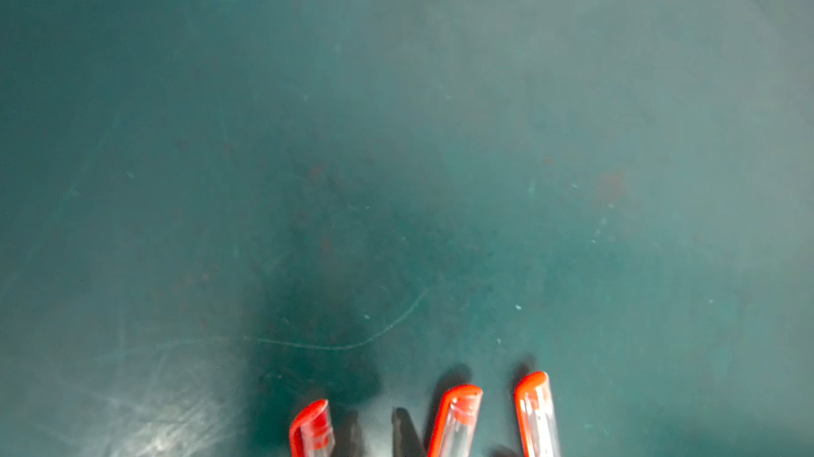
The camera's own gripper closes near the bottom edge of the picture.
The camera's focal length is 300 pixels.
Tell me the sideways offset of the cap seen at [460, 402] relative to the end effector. 0.030m to the right
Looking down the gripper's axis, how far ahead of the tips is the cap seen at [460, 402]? 0.014m
